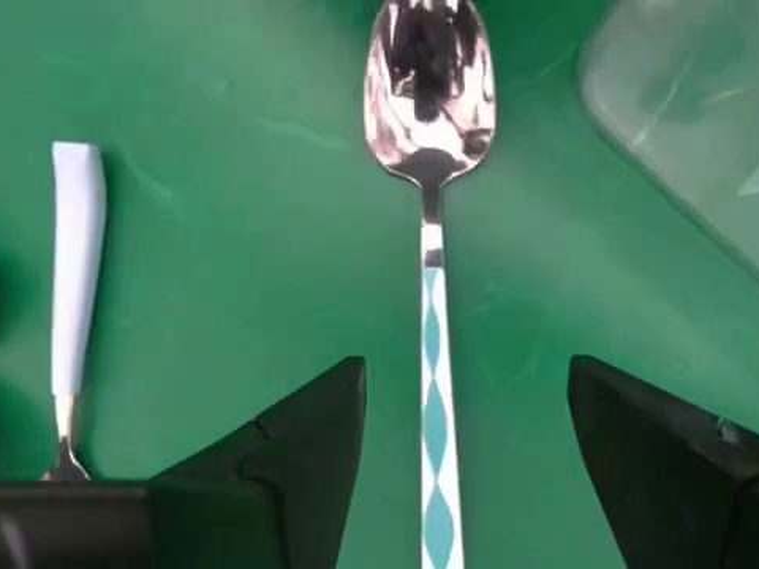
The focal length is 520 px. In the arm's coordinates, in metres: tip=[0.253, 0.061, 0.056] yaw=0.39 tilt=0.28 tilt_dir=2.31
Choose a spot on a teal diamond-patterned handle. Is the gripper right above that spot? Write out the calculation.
Teal diamond-patterned handle: pixel (430, 334)
Going straight down, the gripper lands at: (466, 325)
Gap right in the image: about -0.012 m
Gap up in the image: about -0.002 m
Image right, in the arm's axes = (cos(yaw), sin(yaw)) = (cos(0.39), sin(0.39)) = (0.925, 0.380)
Image up, in the arm's axes = (-sin(yaw), cos(yaw)) = (-0.380, 0.925)
Move = gap right * image right + gap up * image up = -0.012 * (0.925, 0.380) + (-0.002) * (-0.380, 0.925) = (-0.010, -0.006) m
Goal = tip + move = (0.253, 0.061) + (-0.010, -0.006) = (0.243, 0.055) m
Distance to move = sqrt((-0.010)^2 + (-0.006)^2) = 0.012 m
Lined up (within 0.02 m)? 0.012 < 0.02, so yes
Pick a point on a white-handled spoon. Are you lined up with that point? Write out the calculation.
White-handled spoon: pixel (75, 269)
Going straight down, the gripper lands at: (466, 325)
Gap right in the image: about -0.134 m
Gap up in the image: about 0.017 m
Image right, in the arm's axes = (cos(yaw), sin(yaw)) = (cos(0.39), sin(0.39)) = (0.925, 0.380)
Image up, in the arm's axes = (-sin(yaw), cos(yaw)) = (-0.380, 0.925)
Move = gap right * image right + gap up * image up = -0.134 * (0.925, 0.380) + 0.017 * (-0.380, 0.925) = (-0.130, -0.035) m
Goal = tip + move = (0.253, 0.061) + (-0.130, -0.035) = (0.123, 0.026) m
Distance to move = sqrt((-0.130)^2 + (-0.035)^2) = 0.135 m
Lined up (within 0.02 m)? 0.135 >= 0.02, so no
